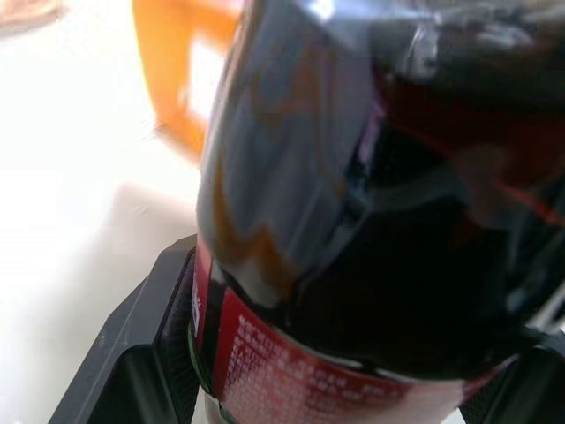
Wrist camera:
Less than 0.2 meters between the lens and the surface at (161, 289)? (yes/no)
Yes.
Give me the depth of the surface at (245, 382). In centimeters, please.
Its depth is about 5.8 centimeters.
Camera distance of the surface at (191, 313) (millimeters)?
The surface at (191, 313) sits about 66 millimeters away.
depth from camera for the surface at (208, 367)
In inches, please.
2.5 inches, roughly.
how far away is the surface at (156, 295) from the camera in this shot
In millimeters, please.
The surface at (156, 295) sits about 64 millimeters away.
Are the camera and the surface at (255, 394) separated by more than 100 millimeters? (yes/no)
No.
